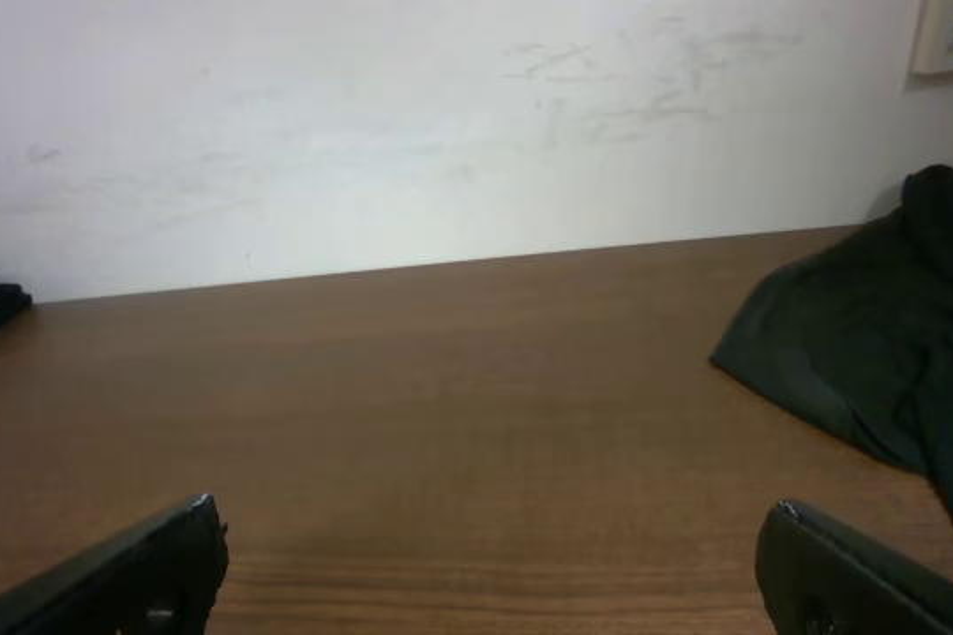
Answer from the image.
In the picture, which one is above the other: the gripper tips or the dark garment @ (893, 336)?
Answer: the dark garment @ (893, 336)
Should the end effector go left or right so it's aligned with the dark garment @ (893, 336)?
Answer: right
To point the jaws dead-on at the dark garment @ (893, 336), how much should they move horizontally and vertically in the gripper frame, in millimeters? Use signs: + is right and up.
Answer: (281, -108)
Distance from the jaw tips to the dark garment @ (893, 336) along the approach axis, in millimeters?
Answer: 287
